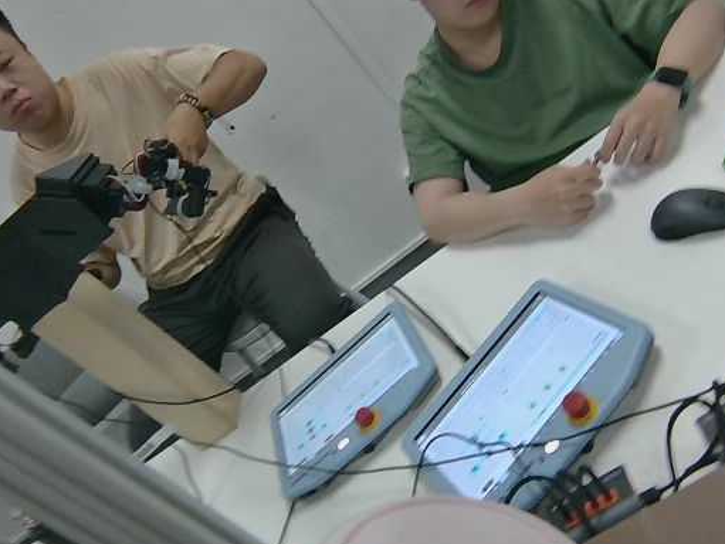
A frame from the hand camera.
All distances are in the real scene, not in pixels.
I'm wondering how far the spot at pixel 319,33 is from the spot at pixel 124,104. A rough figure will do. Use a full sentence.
The spot at pixel 319,33 lies at a distance from the spot at pixel 124,104 of about 34 inches.
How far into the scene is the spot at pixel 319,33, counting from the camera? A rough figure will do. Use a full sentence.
From the look of it, the spot at pixel 319,33 is 84 inches from the camera.
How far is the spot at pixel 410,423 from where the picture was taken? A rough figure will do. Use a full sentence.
The depth of the spot at pixel 410,423 is 37 inches.
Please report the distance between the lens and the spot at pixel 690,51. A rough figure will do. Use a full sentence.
The z-distance from the camera to the spot at pixel 690,51 is 39 inches.
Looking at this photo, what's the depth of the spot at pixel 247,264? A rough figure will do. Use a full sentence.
In camera coordinates, the spot at pixel 247,264 has a depth of 60 inches.
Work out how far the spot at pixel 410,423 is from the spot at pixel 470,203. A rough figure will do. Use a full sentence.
The spot at pixel 470,203 lies at a distance from the spot at pixel 410,423 of about 15 inches.
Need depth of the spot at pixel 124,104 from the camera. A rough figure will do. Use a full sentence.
From the look of it, the spot at pixel 124,104 is 58 inches from the camera.
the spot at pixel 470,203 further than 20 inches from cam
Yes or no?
Yes
